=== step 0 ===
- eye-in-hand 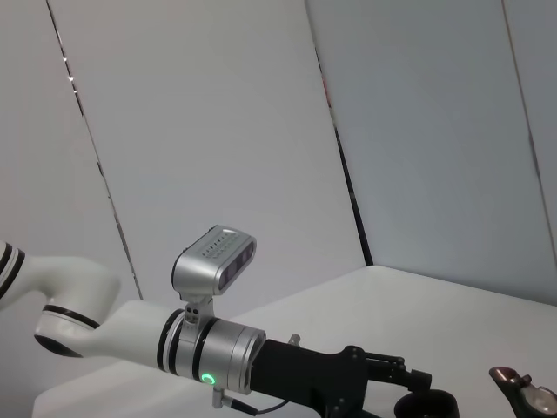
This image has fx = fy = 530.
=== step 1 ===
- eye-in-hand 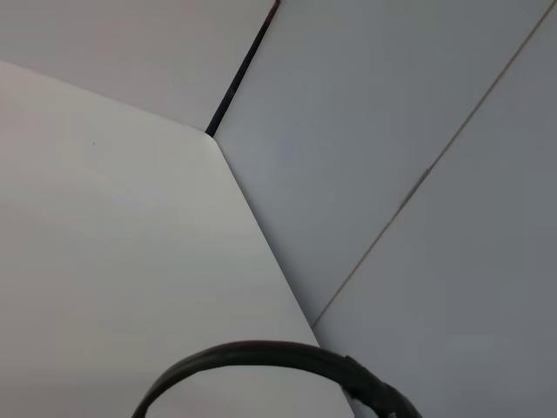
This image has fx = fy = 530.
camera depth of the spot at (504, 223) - 42.5 cm.
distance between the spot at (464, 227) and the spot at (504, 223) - 3.5 cm.
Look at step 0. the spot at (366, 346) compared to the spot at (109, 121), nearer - The spot at (366, 346).
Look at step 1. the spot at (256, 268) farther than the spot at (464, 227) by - 14.7 cm.
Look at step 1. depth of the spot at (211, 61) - 79.0 cm.
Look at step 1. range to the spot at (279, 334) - 52.1 cm.
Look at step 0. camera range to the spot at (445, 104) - 70.1 cm.
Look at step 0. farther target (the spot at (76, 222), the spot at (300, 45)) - The spot at (300, 45).
